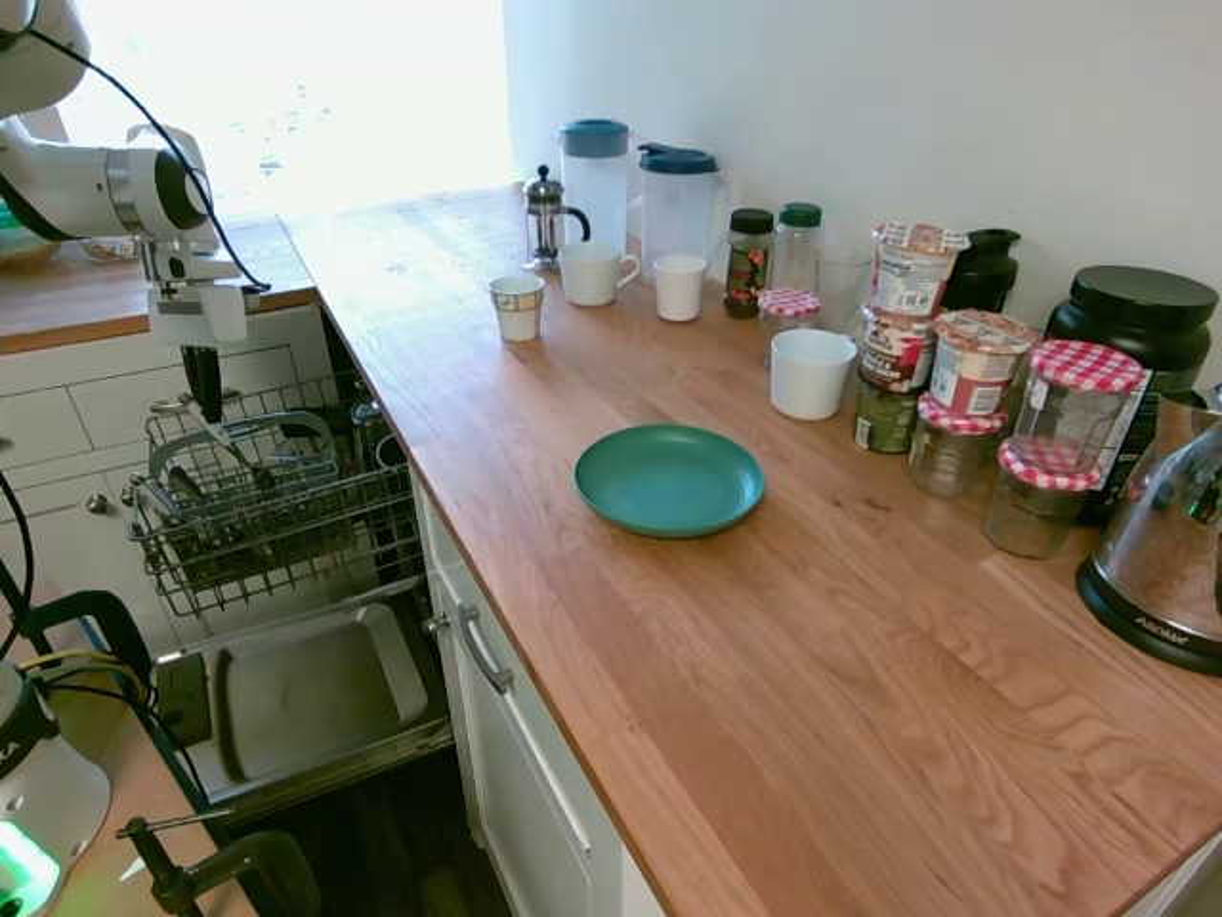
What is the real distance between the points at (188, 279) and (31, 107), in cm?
24.6
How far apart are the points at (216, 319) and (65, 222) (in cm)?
16.7
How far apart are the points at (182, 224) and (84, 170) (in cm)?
9.6
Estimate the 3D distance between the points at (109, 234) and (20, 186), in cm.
8.5
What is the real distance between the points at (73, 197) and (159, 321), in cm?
22.0
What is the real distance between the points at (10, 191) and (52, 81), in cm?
21.1
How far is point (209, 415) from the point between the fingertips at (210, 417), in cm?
1.4
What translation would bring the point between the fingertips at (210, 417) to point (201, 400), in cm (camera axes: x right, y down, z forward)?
-0.2, -2.1, -1.8
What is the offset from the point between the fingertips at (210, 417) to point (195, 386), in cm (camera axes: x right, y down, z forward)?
-1.1, -3.8, -1.5
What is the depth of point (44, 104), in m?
0.624
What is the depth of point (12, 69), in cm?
57.8
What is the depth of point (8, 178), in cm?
73.0
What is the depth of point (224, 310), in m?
0.873
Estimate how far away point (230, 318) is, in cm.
87.8
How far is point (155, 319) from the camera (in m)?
0.976
